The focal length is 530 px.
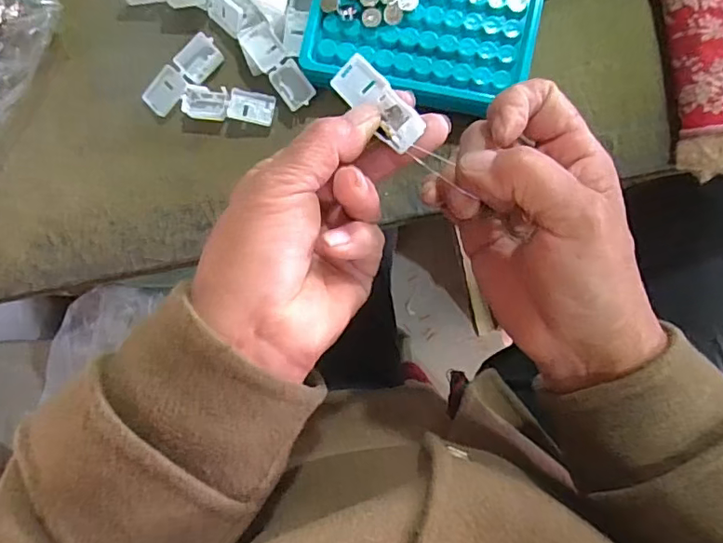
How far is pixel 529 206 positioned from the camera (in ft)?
0.70

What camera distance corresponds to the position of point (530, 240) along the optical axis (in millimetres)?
223

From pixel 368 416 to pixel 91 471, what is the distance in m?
0.20

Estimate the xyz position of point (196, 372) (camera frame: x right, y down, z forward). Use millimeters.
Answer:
(-61, 37, 197)

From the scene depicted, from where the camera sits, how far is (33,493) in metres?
0.21

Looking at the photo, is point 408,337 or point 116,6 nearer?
point 116,6

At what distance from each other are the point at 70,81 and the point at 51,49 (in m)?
0.02

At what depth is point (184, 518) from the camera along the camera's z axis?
20.6cm

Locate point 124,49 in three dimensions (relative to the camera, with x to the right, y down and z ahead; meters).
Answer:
(-0.151, -0.141, 0.339)

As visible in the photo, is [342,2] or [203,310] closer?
[203,310]

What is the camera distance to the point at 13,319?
780mm

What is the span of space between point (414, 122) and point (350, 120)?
0.088ft

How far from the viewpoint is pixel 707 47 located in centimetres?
30.5

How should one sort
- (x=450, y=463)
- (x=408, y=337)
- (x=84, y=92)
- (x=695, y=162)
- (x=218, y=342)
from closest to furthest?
(x=218, y=342) < (x=450, y=463) < (x=695, y=162) < (x=84, y=92) < (x=408, y=337)

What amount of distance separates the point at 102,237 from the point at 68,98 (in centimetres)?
9.5

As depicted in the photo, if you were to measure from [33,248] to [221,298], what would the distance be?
19.5cm

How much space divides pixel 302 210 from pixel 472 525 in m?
0.14

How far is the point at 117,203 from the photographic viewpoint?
329mm

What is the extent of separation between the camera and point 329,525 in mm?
200

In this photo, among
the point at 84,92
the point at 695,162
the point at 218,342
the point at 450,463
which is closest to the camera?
the point at 218,342

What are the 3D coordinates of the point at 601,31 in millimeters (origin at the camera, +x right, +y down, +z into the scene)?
(146, -146, 324)

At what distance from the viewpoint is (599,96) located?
320mm

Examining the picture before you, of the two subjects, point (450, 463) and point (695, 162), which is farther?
point (695, 162)
